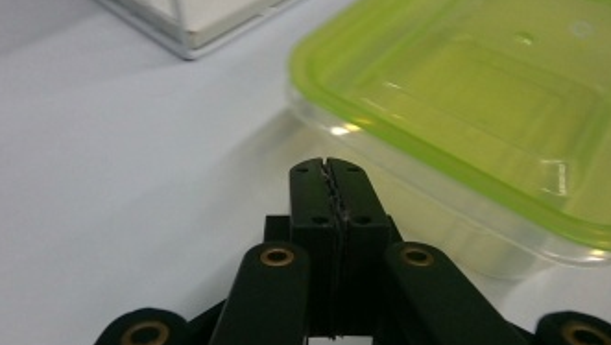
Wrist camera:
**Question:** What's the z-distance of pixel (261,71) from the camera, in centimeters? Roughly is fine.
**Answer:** 20 centimeters.

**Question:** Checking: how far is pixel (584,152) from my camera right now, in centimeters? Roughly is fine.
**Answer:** 18 centimeters.

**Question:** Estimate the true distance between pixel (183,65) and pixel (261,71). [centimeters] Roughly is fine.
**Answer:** 4 centimeters.

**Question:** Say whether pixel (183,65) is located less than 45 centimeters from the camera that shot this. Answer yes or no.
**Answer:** Yes.

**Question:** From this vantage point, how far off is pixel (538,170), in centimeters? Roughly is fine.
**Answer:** 17 centimeters.

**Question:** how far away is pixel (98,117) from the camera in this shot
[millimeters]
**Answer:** 180 millimeters.

